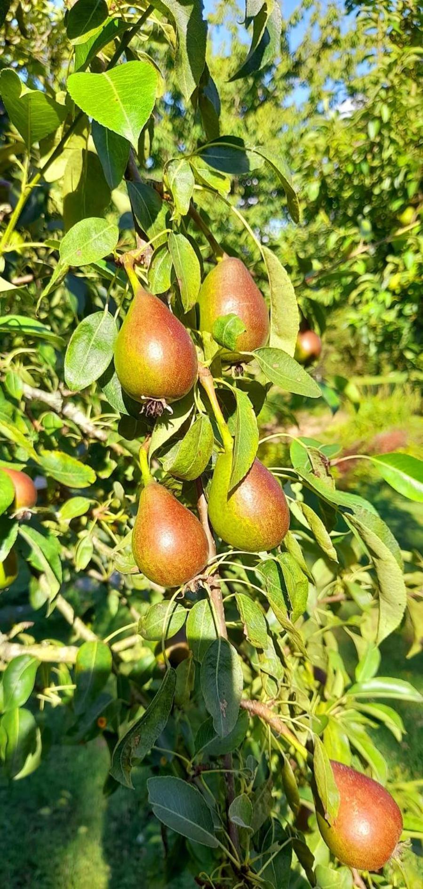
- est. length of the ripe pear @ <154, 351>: 84 mm
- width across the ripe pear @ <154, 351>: 57 mm
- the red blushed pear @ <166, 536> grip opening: 54 mm
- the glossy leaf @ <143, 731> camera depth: 532 mm
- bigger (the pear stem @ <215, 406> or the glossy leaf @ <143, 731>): The glossy leaf
